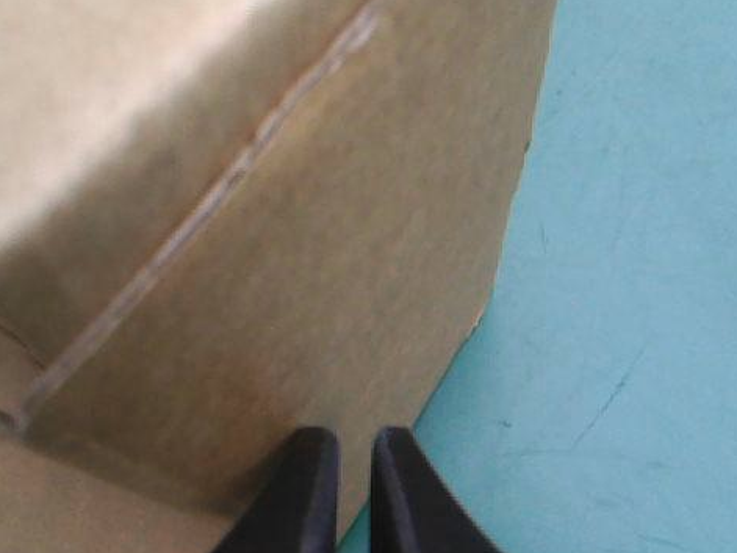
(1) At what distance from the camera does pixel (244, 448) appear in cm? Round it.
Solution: 11
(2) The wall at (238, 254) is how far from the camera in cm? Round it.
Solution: 8
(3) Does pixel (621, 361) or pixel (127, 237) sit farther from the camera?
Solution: pixel (621, 361)
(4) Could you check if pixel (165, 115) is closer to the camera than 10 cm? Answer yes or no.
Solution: yes
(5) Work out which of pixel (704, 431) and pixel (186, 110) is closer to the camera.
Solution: pixel (186, 110)
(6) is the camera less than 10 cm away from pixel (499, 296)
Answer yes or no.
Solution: no
